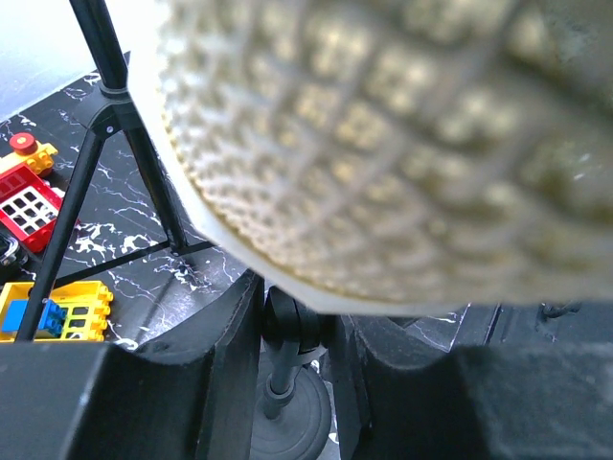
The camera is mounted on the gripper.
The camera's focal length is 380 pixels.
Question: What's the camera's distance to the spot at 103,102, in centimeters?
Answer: About 25.2 cm.

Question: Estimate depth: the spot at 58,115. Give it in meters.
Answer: About 0.581 m.

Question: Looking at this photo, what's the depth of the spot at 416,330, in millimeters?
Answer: About 425 mm.

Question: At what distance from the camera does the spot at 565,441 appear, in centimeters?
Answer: About 2.9 cm.

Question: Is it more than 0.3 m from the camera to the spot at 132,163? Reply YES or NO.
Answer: YES.

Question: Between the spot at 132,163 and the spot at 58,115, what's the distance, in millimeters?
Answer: About 168 mm.

